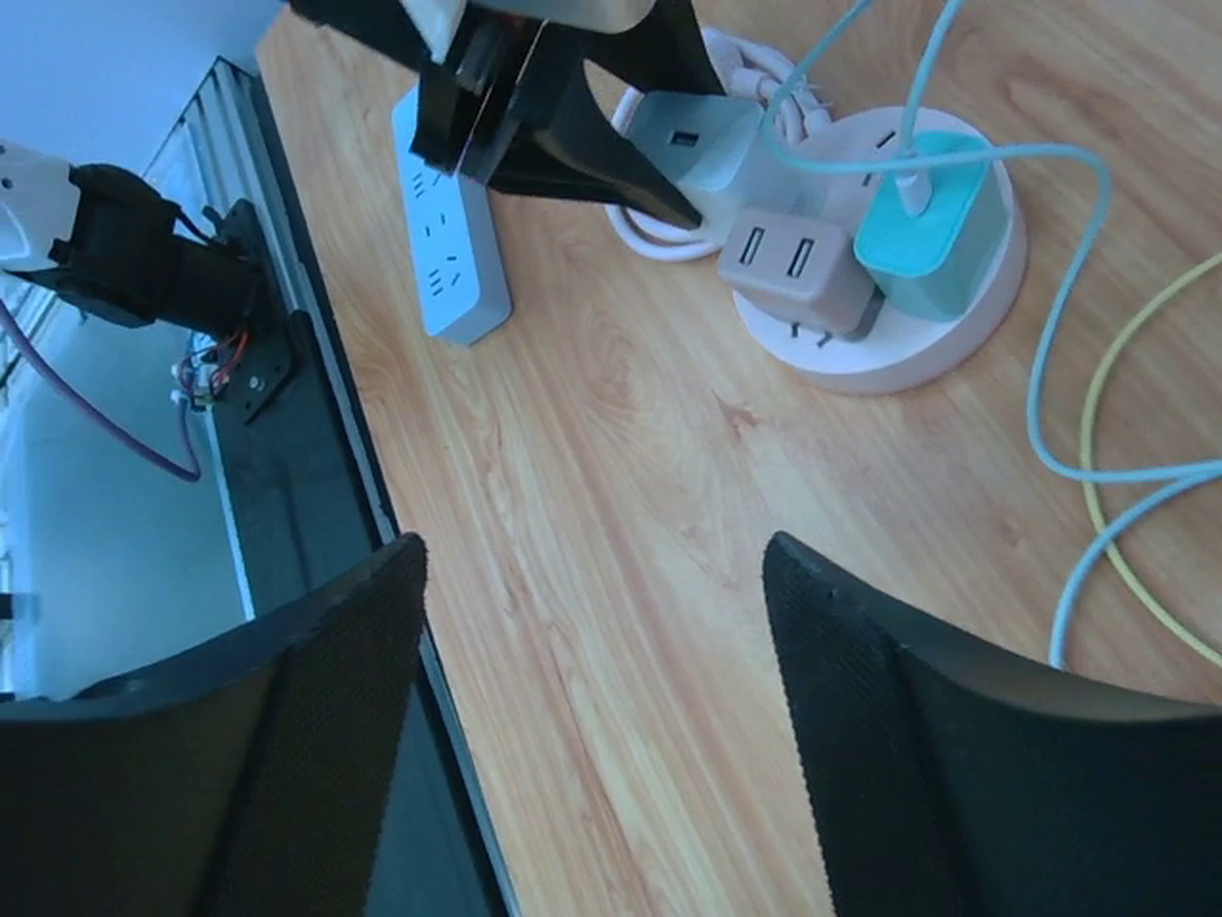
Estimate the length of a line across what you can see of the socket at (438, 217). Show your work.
True span ≈ 4.8 cm
Opposite edges: (408, 222), (489, 209)
Apparent span = √((489 - 408)² + (222 - 209)²) = 82 px
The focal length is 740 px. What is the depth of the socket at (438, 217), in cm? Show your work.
Depth = focal length × true span / apparent span = 740 × 4.8 / 82 = 43.3 cm
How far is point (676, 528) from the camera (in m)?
0.32
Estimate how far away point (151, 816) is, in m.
0.06
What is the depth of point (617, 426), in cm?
34.6
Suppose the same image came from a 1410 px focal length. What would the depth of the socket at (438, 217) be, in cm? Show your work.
Depth = focal length × true span / apparent span = 1410 × 4.8 / 82 = 82.5 cm
